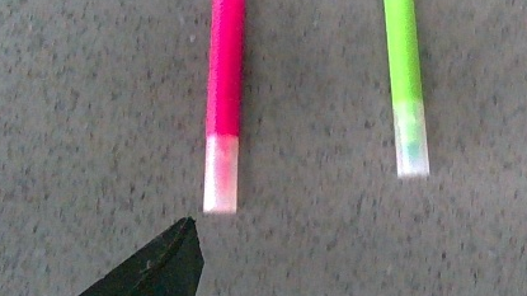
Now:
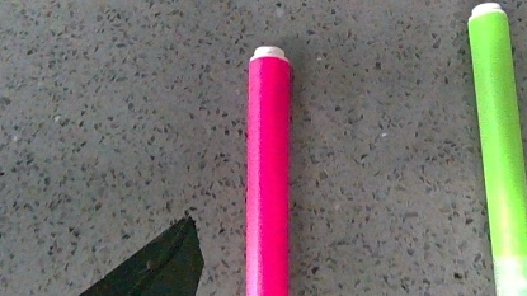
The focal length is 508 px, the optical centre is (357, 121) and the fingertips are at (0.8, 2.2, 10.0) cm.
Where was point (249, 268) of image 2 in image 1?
[208, 117]
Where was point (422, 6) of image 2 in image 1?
out of view
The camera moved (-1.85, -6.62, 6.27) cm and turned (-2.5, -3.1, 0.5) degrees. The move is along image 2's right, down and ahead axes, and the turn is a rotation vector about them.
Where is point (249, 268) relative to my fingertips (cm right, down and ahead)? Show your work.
In image 1: (208, 117)
Lens distortion: small
Corrected for the turn = (208, 117) rotated by (2.5, 3.1, -0.5) degrees = (237, 96)
Shift in y = 96 - 268 = -172 px
Pixels from centre = 96 - 121 = -25 px
Depth = (focal length × move down - pixels from centre × move ahead) / shift = (508 × (-6.62) - (-25) × 6.27) / (-172) = (-3362.96 - (-156.75)) / (-172) = -3206.21 / (-172) = 18.6 cm
Right of the camera = (x - centre x) × depth / focal length = (249 - 357) × 18.6 / 508 = -4.0 cm
Down from the camera = (y - centre y) × depth / focal length = (268 - 121) × 18.6 / 508 = 5.4 cm
From the fingertips = (right, down, depth) - fingertips = (-4.0, 5.4, 18.6) - (0.8, 2.2, 10.0) = (-4.8, 3.2, 8.6) cm
Between the fingers? no
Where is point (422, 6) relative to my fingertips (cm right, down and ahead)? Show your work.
In image 1: out of view, so can't triangulate
Estimated depth ≈ 20.7 cm
Right of the camera = (x - centre x) × depth / focal length = (422 - 357) × 20.7 / 508 = 2.6 cm
Down from the camera = (y - centre y) × depth / focal length = (6 - 121) × 20.7 / 508 = -4.7 cm
From the fingertips = (right, down, depth) - fingertips = (2.6, -4.7, 20.7) - (0.8, 2.2, 10.0) = (1.8, -6.9, 10.7) cm
Between the fingers? no
